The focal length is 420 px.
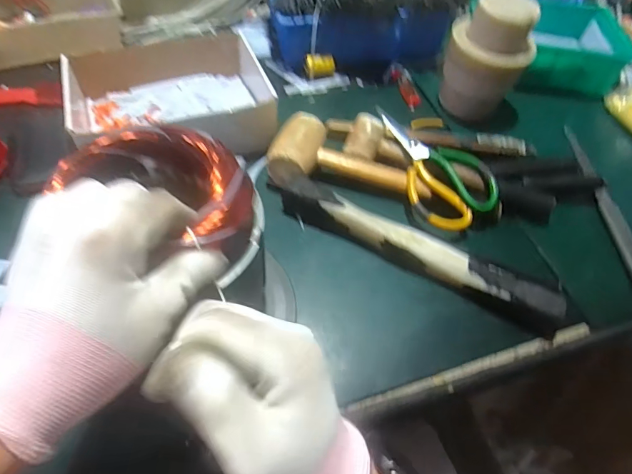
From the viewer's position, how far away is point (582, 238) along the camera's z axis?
0.515m

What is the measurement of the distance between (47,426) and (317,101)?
0.583 meters

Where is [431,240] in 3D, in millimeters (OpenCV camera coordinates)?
(127, 4, 460)

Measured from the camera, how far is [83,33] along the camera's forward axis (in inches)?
27.29

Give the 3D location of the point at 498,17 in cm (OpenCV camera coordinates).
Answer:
(23.3, -28.1, 53.7)

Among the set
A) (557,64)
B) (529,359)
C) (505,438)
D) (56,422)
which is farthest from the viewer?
(505,438)

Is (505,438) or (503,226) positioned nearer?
(503,226)

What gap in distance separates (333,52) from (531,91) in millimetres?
357

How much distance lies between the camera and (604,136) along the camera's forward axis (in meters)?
0.690

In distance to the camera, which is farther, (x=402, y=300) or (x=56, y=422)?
(x=402, y=300)

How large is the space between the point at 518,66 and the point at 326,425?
564mm

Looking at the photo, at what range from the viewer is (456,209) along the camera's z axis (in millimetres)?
496

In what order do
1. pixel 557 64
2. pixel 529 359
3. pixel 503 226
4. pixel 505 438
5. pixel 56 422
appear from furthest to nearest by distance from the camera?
pixel 505 438
pixel 557 64
pixel 503 226
pixel 529 359
pixel 56 422

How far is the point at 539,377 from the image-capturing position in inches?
39.59

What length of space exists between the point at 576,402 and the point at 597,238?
60.1cm

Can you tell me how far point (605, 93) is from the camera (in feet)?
2.339

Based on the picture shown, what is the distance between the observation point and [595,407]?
2.926 ft

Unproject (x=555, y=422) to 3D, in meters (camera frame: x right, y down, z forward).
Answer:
(0.554, 0.428, 0.969)

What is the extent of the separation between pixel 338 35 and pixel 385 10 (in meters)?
0.082

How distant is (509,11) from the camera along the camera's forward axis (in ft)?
1.751

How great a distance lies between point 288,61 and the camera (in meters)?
0.690

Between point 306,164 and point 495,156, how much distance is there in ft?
0.865

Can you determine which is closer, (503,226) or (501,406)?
(503,226)
